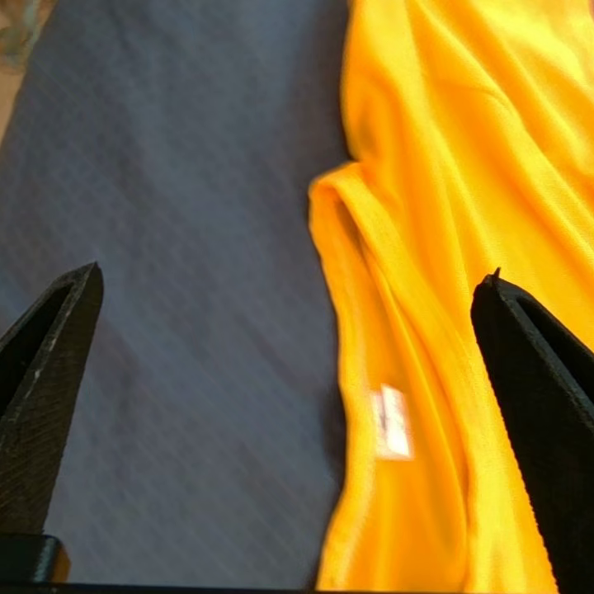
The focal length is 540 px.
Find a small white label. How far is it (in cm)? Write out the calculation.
Location: (388, 401)
Edges: (388, 386), (395, 459)
Size in pixels = √((395 - 388)² + (459 - 386)²) = 73 px
Physical size ≈ 2.6 cm
Depth = focal length · physical size / size in pixels = 540 · 2.6 / 73 = 19.2 cm
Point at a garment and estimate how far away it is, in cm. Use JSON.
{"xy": [517, 159], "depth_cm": 22.0}
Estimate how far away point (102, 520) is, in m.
0.195
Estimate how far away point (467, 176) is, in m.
0.224
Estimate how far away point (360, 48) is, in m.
0.219
